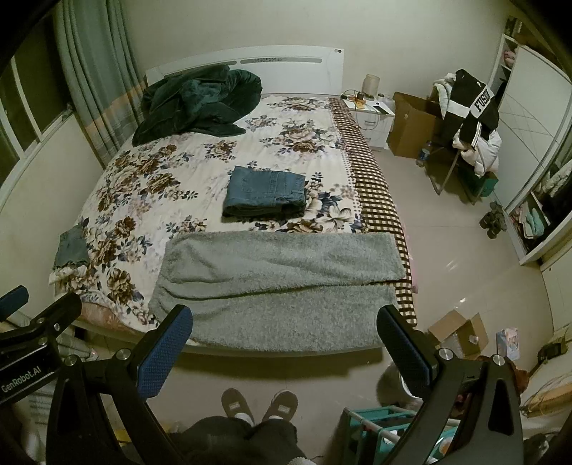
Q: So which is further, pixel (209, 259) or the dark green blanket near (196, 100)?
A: The dark green blanket near (196, 100)
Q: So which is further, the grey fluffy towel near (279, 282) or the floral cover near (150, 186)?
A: The floral cover
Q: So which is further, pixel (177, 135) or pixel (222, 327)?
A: Pixel (177, 135)
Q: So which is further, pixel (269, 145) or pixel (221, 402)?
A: Pixel (269, 145)
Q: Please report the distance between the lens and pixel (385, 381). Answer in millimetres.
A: 928 millimeters
